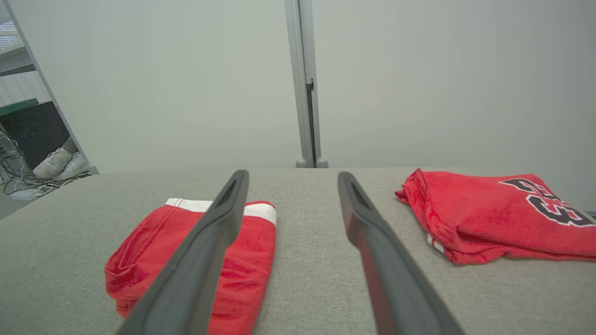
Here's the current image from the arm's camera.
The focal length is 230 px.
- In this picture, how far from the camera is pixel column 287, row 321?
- 20 centimetres
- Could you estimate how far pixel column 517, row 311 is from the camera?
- 19 centimetres
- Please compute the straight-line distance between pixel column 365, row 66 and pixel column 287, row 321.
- 61 centimetres
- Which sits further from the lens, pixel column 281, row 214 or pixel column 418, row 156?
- Pixel column 418, row 156
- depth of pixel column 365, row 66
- 61 centimetres
